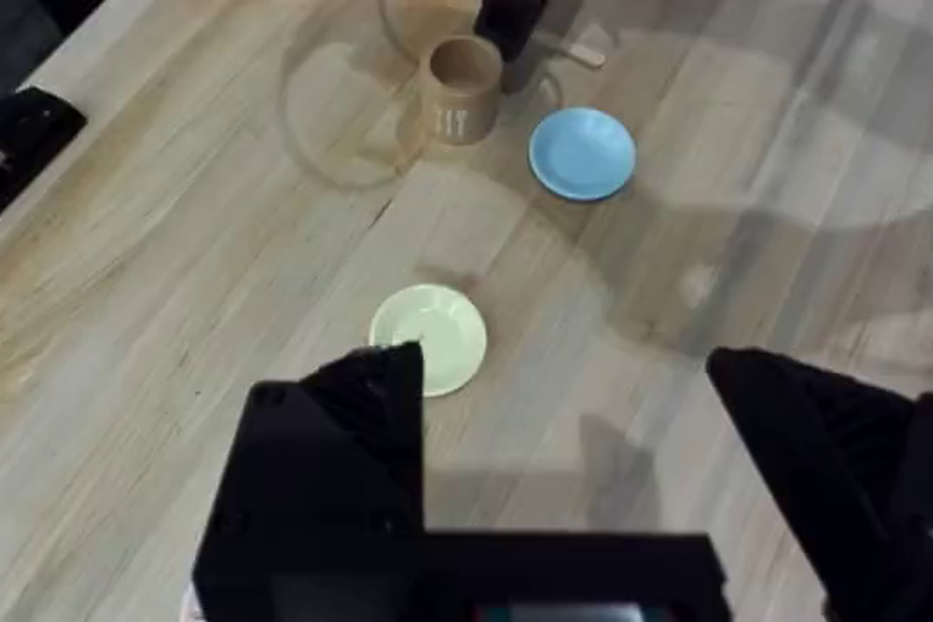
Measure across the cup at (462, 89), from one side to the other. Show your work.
True size ≈ 5.5 cm
Edge pixels: (422, 89), (500, 89)
Apparent size = 500 − 422 = 78 px
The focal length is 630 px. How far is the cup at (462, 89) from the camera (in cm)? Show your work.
Distance from the camera = focal length × true size / apparent size = 630 × 5.5 / 78 = 44.4 cm
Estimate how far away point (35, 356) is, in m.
0.436
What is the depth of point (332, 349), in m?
0.435
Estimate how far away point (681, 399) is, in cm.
42.0
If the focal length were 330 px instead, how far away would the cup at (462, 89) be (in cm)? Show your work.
Distance from the camera = focal length × true size / apparent size = 330 × 5.5 / 78 = 23.3 cm
